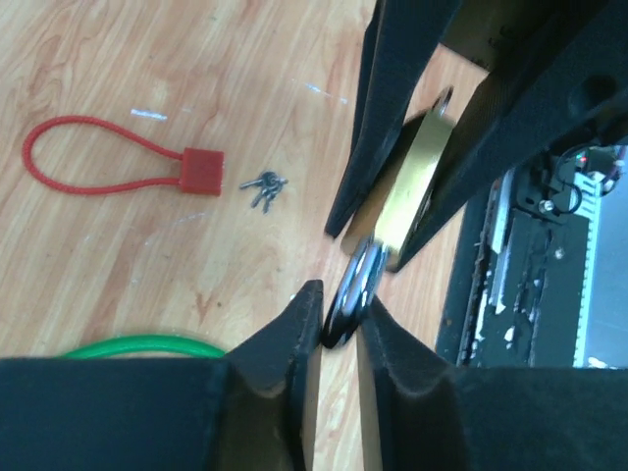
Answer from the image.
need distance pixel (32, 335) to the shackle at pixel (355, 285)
0.279 m

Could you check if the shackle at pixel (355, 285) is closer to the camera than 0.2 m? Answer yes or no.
yes

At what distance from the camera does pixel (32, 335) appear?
0.298 m

